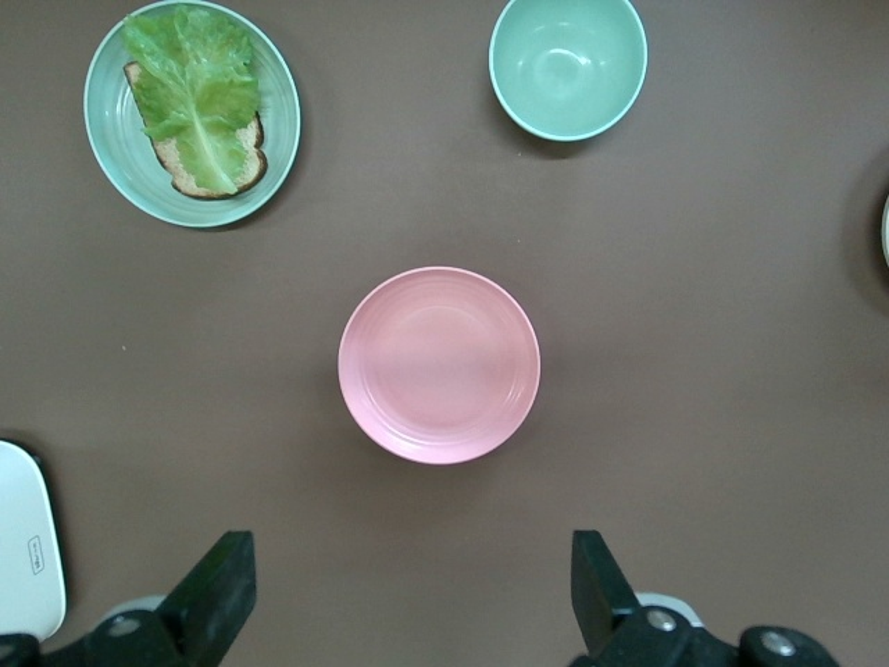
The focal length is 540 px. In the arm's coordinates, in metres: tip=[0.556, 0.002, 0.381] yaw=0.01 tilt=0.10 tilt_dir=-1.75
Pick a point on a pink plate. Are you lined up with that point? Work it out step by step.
Pink plate: at (439, 355)
Spot straight below the gripper: (445, 329)
Gap right in the image ≈ -0.006 m
Gap up in the image ≈ -0.026 m
Image right, in the arm's axes = (cos(yaw), sin(yaw)) = (cos(0.01), sin(0.01)) = (1.000, 0.010)
Image up, in the arm's axes = (-sin(yaw), cos(yaw)) = (-0.010, 1.000)
Move = gap right · image right + gap up · image up = -0.006 · (1.000, 0.010) + (-0.026) · (-0.010, 1.000) = (-0.006, -0.026) m
Goal = tip + move = (0.556, 0.002) + (-0.006, -0.026) = (0.550, -0.024) m
Distance to move = √((-0.006)² + (-0.026)²) = 0.027 m
Lined up (within 0.02 m)? 0.027 ≥ 0.02, so no
